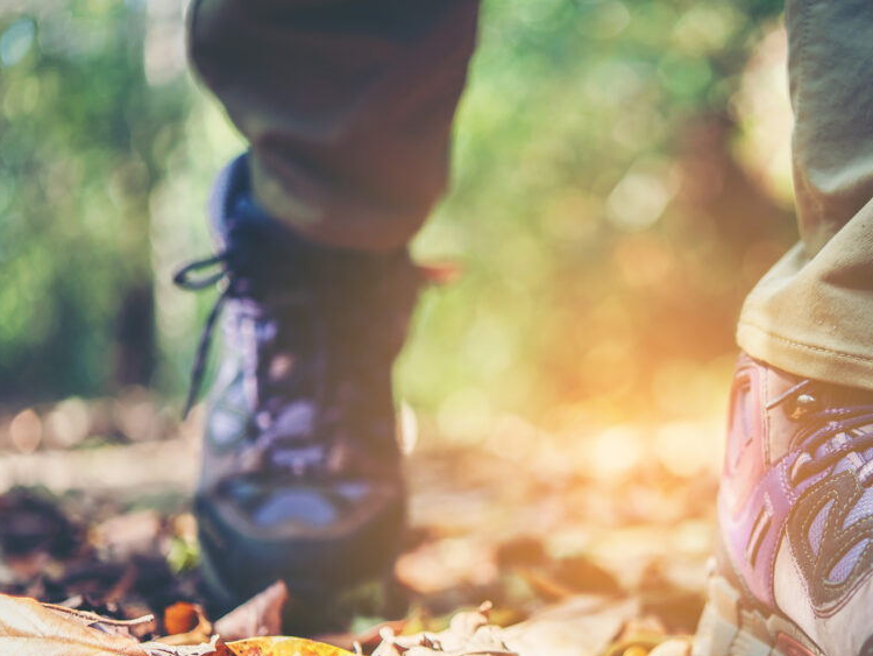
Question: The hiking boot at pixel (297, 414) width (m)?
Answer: The width across the hiking boot at pixel (297, 414) works out to 0.098 metres.

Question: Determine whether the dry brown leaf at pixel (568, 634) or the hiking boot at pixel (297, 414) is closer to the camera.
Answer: Of the dry brown leaf at pixel (568, 634) and the hiking boot at pixel (297, 414), the one in front from the camera's view is the dry brown leaf.

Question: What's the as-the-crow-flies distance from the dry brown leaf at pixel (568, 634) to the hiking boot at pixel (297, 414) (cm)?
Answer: Going straight from the dry brown leaf at pixel (568, 634) to the hiking boot at pixel (297, 414) covers 17.5 centimetres.

